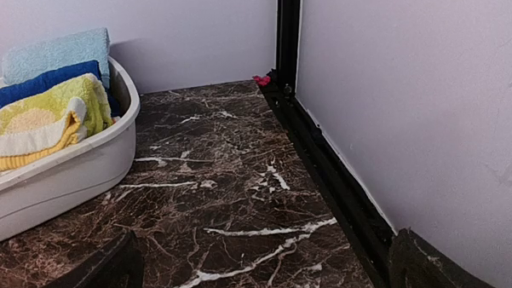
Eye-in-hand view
Q1. With the camera turning rightward, would whatever is at the centre of the current view leave the shot later or earlier than the cloth @ (44, 123)?
A1. later

Q2. If the photo were mistakenly rotated 180 degrees and then flipped left-to-right, which side of centre would the pale blue towel @ (23, 63) be on, right or left?
A2. left

